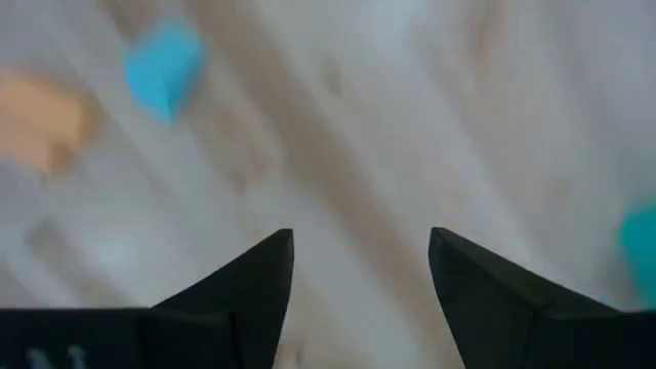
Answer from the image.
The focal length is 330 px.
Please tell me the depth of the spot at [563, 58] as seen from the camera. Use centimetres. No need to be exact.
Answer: 20 centimetres
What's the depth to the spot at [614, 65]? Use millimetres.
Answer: 199 millimetres
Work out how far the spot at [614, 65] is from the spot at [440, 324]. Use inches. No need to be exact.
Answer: 8 inches
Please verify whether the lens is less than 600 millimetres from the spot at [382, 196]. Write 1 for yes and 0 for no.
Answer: 1
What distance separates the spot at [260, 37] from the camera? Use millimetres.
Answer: 210 millimetres
